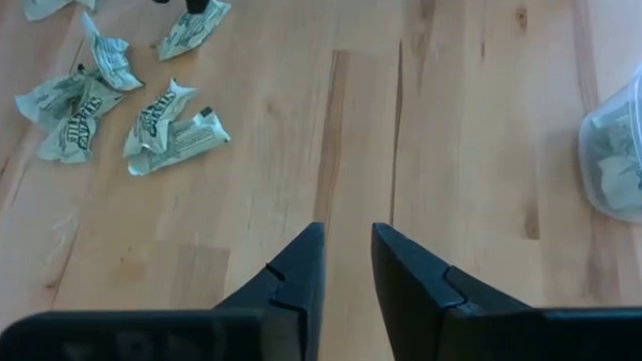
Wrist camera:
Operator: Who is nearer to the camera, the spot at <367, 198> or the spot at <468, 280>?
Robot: the spot at <468, 280>
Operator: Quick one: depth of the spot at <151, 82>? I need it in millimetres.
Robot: 220 millimeters
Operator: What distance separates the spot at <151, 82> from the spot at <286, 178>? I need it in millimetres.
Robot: 108 millimeters
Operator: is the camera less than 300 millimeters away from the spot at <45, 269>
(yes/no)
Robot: yes
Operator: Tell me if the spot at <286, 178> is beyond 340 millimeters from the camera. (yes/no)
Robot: no
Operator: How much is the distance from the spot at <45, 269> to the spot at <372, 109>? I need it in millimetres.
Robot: 206 millimeters
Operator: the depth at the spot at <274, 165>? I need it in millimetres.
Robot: 205 millimeters
